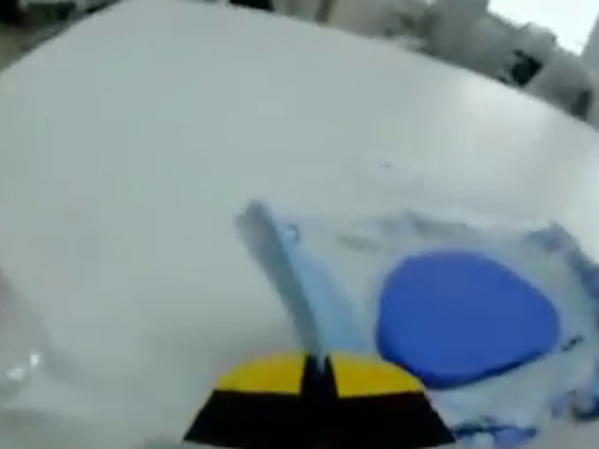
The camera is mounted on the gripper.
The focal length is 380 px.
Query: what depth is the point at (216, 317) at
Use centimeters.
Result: 21.2 centimeters
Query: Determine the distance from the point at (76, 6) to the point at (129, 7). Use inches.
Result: 85.3 inches
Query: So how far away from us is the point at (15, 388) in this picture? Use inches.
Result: 5.5 inches
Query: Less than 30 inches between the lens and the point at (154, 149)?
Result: yes
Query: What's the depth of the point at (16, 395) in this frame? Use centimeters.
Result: 13.9 centimeters
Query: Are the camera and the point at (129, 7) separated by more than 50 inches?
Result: no
